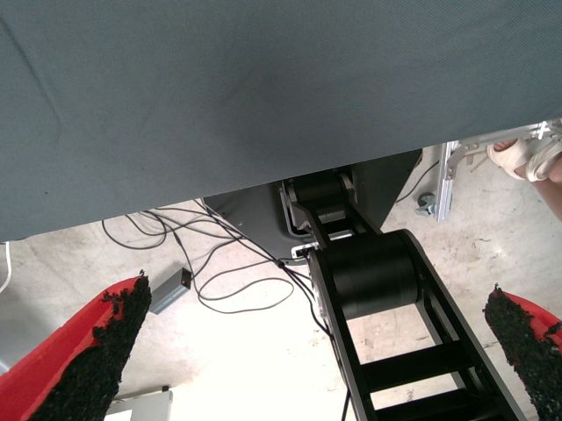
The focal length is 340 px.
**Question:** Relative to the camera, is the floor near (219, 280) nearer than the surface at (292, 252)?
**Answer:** No

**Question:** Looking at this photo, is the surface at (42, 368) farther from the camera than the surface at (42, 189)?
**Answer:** No

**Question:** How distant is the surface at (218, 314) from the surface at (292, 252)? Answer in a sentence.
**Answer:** Measured point to point, the surface at (292, 252) and the surface at (218, 314) are 81 cm apart.

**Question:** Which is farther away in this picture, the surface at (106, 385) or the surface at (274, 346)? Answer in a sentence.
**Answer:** Between the surface at (106, 385) and the surface at (274, 346), the greater distance from the camera belongs to the surface at (274, 346).

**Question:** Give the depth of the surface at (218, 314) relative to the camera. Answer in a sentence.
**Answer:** The estimated depth of the surface at (218, 314) from the camera is 169 cm.

